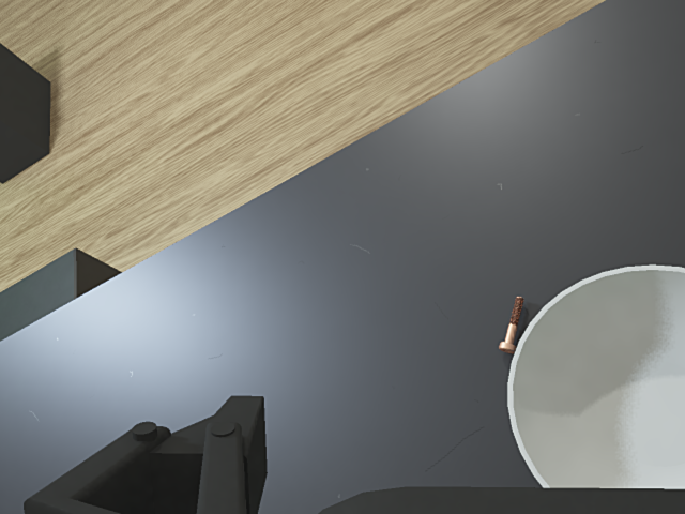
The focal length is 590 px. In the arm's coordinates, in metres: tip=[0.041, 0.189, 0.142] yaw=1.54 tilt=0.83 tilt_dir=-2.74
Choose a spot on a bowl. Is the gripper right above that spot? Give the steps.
Bowl: at (647, 379)
Going straight down, the gripper lands at: (594, 508)
Offset right in the image ≈ 0.042 m
Offset up in the image ≈ 0.073 m
Image right, in the arm's axes = (cos(yaw), sin(yaw)) = (cos(1.54), sin(1.54)) = (0.031, 1.000)
Image up, in the arm's axes = (-sin(yaw), cos(yaw)) = (-1.000, 0.031)
Move = offset right × image right + offset up × image up = 0.042 × (0.031, 1.000) + 0.073 × (-1.000, 0.031) = (-0.072, 0.044) m
Goal = tip + move = (0.041, 0.189) + (-0.072, 0.044) = (-0.031, 0.233) m
Length of the move = √((-0.072)² + 0.044²) = 0.084 m
Lined up (within 0.02 m)? 0.084 ≥ 0.02, so no
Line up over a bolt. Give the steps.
Bolt: at (513, 328)
Going straight down, the gripper lands at: (594, 508)
Offset right in the image ≈ -0.034 m
Offset up in the image ≈ 0.116 m
Image right, in the arm's axes = (cos(yaw), sin(yaw)) = (cos(1.54), sin(1.54)) = (0.031, 1.000)
Image up, in the arm's axes = (-sin(yaw), cos(yaw)) = (-1.000, 0.031)
Move = offset right × image right + offset up × image up = -0.034 × (0.031, 1.000) + 0.116 × (-1.000, 0.031) = (-0.117, -0.030) m
Goal = tip + move = (0.041, 0.189) + (-0.117, -0.030) = (-0.076, 0.159) m
Length of the move = √((-0.117)² + (-0.030)²) = 0.121 m
Lined up before the move (within 0.02 m)? 0.121 ≥ 0.02, so no
